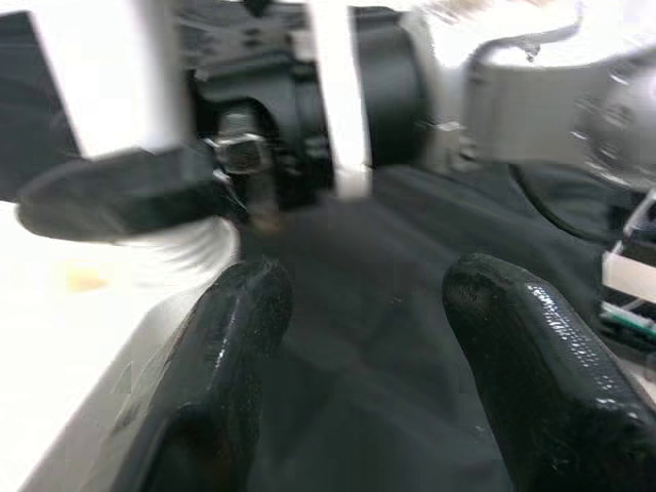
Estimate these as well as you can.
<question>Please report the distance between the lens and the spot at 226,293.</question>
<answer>approximately 74 mm</answer>
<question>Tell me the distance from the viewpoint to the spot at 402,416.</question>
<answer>approximately 196 mm</answer>
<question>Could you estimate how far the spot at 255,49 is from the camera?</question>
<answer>approximately 113 mm</answer>
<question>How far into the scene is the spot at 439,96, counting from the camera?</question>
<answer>approximately 124 mm</answer>
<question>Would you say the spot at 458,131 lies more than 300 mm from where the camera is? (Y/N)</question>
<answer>N</answer>
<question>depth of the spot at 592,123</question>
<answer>approximately 125 mm</answer>
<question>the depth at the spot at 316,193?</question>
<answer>approximately 129 mm</answer>
